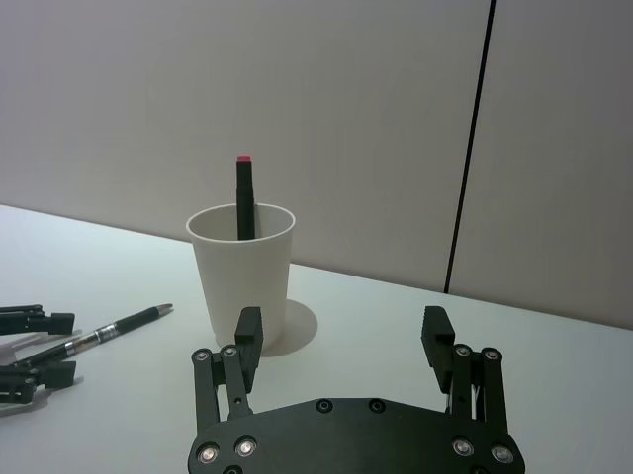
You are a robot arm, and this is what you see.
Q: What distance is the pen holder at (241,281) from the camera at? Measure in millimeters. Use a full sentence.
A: From where the picture was taken, the pen holder at (241,281) is about 295 millimeters away.
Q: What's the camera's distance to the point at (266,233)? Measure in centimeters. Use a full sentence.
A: Looking through the camera, the point at (266,233) is about 35 centimeters away.
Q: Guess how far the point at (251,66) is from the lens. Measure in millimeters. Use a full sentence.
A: The distance between the lens and the point at (251,66) is 421 millimeters.
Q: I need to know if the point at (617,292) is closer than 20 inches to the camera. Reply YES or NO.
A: YES
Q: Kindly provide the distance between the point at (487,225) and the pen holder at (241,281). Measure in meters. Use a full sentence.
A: Going straight from the point at (487,225) to the pen holder at (241,281) covers 0.25 meters.
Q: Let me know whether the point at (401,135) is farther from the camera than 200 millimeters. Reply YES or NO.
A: YES
